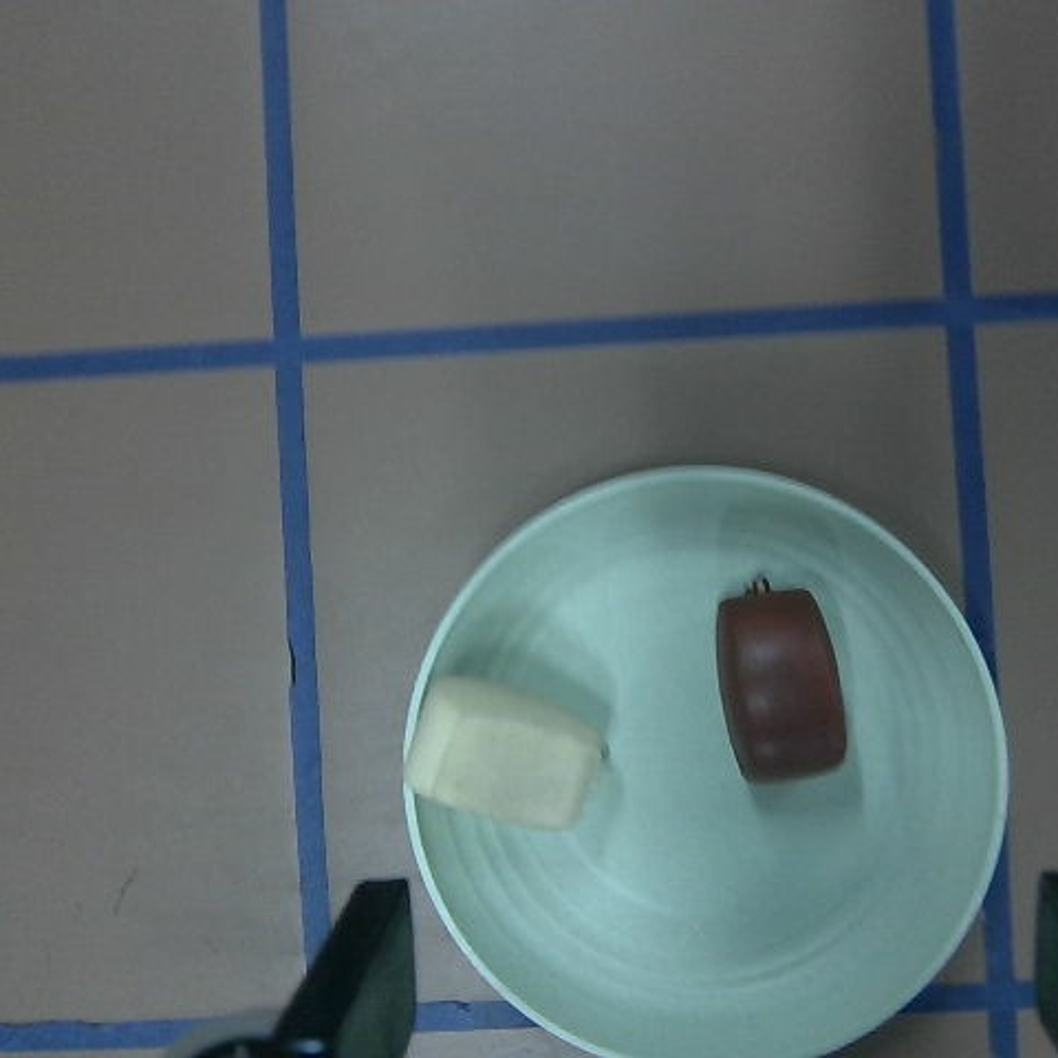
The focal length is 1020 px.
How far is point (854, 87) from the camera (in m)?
0.367
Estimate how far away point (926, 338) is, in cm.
36.5
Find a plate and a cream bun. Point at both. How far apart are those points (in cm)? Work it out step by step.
Plate: at (697, 924), depth ≈ 36.2 cm
Cream bun: at (505, 757), depth ≈ 32.1 cm
Gap in the image plane ≈ 9.3 cm
Depth gap = 36.2 - 32.1 = 4.1 cm
Distance = sqrt(gap in the image plane^2 + depth gap^2) = sqrt(9.3^2 + 4.1^2) = 10.2 cm
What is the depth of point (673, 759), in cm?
36.3
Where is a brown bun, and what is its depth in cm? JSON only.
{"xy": [783, 682], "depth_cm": 32.1}
